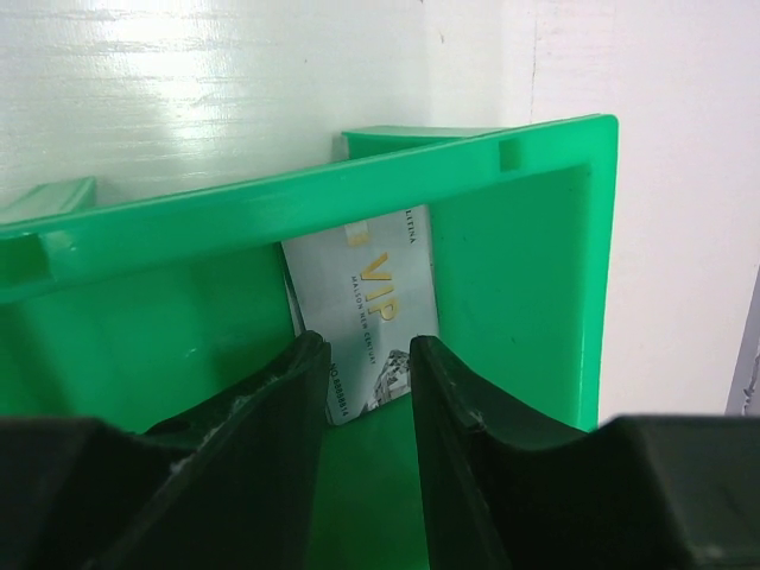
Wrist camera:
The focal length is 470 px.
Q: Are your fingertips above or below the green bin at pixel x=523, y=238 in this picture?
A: below
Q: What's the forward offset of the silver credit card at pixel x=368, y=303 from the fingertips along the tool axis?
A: 0.9 in
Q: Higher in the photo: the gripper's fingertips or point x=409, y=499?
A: the gripper's fingertips
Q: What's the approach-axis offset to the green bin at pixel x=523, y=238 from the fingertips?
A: 0.5 in
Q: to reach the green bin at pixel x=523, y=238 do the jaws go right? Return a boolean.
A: true
